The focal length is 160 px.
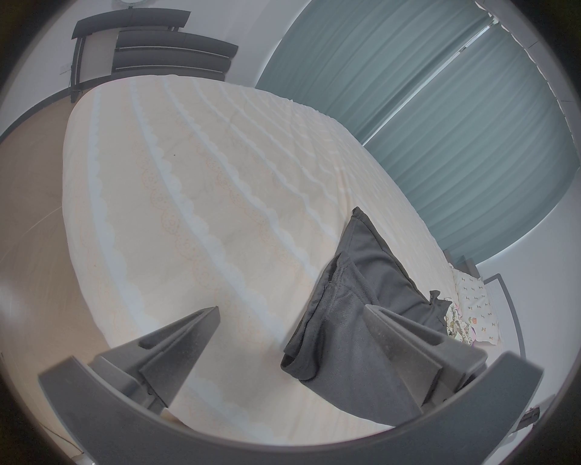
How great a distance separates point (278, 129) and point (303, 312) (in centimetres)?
39.4

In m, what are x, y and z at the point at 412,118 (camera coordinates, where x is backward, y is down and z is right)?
(-0.943, -0.987, 1.056)

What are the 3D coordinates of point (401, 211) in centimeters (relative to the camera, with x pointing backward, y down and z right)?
(-63.9, -9.9, 52.2)

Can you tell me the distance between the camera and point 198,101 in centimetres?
23.9

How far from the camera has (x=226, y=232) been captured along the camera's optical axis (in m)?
0.147

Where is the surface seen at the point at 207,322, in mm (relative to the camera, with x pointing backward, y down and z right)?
(-79, 54, -49)

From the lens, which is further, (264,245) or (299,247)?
(299,247)

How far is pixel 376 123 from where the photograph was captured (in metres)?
1.147

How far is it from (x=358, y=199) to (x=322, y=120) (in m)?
0.624

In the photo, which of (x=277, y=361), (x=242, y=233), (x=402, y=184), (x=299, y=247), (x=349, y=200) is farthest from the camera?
(x=402, y=184)

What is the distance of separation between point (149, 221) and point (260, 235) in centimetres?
10.9

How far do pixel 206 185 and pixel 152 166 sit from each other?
6.8cm

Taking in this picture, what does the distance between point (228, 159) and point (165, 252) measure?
0.488ft

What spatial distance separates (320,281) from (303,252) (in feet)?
0.133

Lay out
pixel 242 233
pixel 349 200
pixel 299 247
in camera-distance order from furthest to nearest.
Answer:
pixel 349 200, pixel 299 247, pixel 242 233

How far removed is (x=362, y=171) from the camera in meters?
0.552

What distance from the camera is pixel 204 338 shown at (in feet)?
0.240

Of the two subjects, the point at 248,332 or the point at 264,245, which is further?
the point at 264,245

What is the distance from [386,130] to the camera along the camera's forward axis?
1.133m

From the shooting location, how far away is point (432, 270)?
0.536m

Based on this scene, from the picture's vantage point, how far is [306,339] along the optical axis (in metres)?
0.120

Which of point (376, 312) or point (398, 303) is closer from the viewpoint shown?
point (376, 312)

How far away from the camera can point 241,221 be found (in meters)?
0.162
